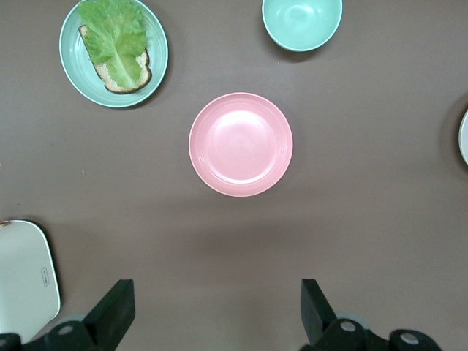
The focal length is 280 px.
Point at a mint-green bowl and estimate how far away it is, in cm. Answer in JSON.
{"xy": [297, 25], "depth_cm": 51.9}
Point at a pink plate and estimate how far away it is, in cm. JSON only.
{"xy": [241, 137], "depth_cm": 55.8}
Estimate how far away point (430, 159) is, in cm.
56.2
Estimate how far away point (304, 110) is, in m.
0.552
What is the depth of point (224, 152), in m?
0.563
